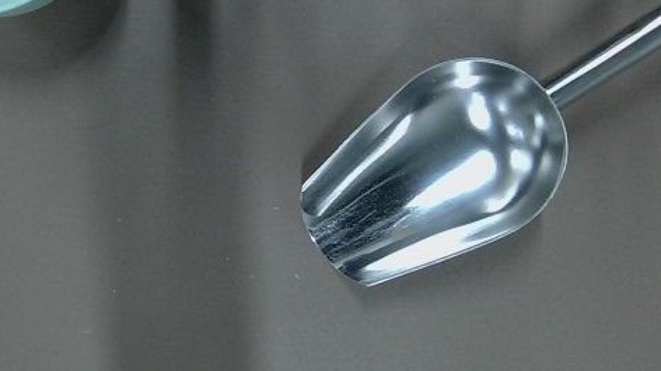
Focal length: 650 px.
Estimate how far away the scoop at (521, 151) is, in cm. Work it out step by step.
True size ≈ 8.5 cm
Opposite edges: (483, 57), (544, 206)
Size in pixels = sqrt((544 - 483)^2 + (206 - 57)^2) = 161 px
Depth = focal length * true size / size in pixels = 650 * 8.5 / 161 = 34.3 cm
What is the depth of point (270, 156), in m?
0.39
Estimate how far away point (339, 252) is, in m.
0.38
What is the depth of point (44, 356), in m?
0.41
